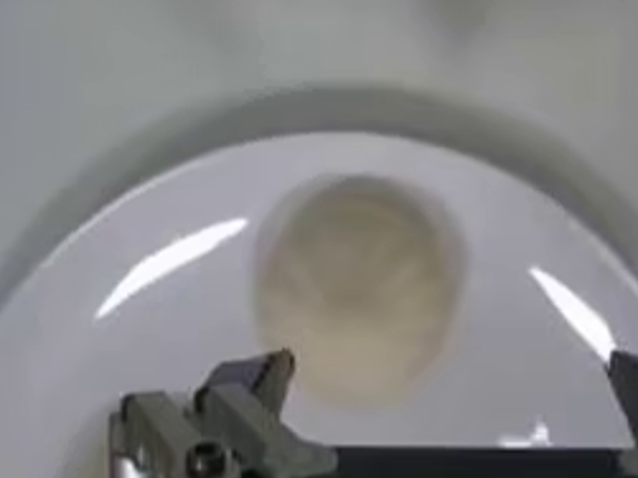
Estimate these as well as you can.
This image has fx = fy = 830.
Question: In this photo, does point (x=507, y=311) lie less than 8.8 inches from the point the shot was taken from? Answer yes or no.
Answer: no

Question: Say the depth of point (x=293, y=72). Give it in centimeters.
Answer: Somewhere near 36.3 centimeters.

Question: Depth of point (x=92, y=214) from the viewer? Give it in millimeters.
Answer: The depth is 368 millimeters.

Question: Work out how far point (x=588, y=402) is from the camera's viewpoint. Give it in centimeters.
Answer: Point (x=588, y=402) sits about 35.0 centimeters away.

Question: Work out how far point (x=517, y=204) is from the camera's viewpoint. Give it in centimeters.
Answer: Its depth is about 33.4 centimeters.

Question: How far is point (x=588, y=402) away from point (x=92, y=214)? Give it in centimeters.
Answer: Approximately 22.6 centimeters.

